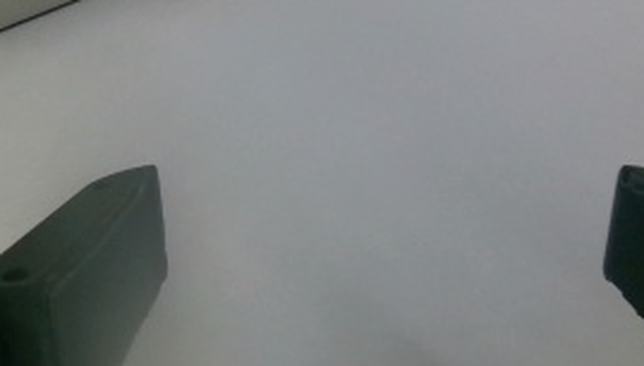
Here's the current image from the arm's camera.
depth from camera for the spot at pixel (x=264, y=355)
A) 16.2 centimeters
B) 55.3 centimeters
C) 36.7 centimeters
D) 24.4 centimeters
A)
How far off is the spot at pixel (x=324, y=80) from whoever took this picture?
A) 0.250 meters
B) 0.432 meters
A)
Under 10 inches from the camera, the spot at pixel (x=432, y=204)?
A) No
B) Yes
B)
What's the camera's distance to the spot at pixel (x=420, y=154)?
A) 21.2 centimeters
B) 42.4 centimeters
A)
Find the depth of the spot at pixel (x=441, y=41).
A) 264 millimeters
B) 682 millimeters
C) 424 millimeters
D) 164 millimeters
A)
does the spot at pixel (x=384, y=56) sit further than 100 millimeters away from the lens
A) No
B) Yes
B)
